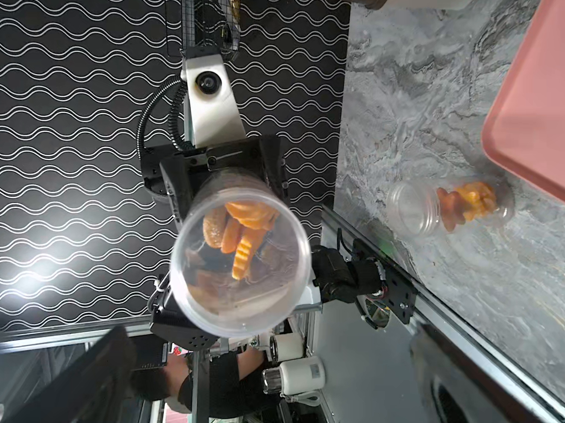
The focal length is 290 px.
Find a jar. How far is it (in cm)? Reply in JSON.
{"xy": [453, 202], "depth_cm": 33.5}
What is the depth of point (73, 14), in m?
0.617
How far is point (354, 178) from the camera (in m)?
0.697
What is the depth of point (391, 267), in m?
0.549
